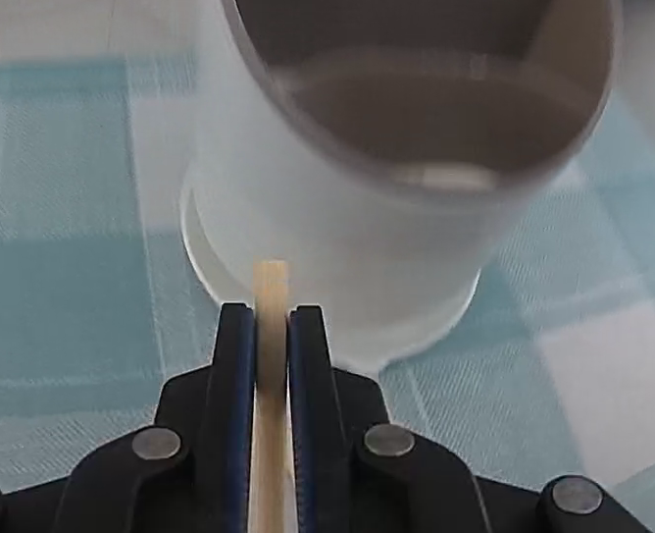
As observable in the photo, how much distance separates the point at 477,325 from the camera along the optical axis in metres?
0.25

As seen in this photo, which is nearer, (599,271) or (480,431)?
(480,431)

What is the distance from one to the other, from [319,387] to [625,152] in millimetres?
312

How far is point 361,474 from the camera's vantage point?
8.1cm

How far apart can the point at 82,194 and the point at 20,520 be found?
0.19 meters

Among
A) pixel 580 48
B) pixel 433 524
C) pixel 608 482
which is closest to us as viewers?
pixel 433 524

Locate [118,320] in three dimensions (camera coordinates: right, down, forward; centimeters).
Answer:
(-7.6, 2.1, 21.2)

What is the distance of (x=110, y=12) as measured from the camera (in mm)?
894

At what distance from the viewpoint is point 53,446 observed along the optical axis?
0.598ft

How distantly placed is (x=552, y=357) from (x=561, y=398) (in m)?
0.02

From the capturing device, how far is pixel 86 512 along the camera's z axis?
0.218 ft

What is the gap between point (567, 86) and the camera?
6.58 inches

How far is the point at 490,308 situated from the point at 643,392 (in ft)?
0.29

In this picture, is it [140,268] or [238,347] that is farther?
[140,268]

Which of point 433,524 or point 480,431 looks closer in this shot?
point 433,524

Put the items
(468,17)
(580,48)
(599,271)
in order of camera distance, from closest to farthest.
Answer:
1. (580,48)
2. (468,17)
3. (599,271)

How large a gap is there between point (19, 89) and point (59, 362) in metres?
0.14

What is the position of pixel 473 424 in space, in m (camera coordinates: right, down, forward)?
(0.057, 0.062, 0.226)

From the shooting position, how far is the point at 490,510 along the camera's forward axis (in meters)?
0.08

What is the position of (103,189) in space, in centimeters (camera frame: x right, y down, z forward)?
(-9.3, -3.0, 23.8)

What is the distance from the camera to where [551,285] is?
269 mm

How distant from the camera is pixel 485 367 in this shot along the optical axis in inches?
9.45

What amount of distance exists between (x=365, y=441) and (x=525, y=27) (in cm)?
16.3
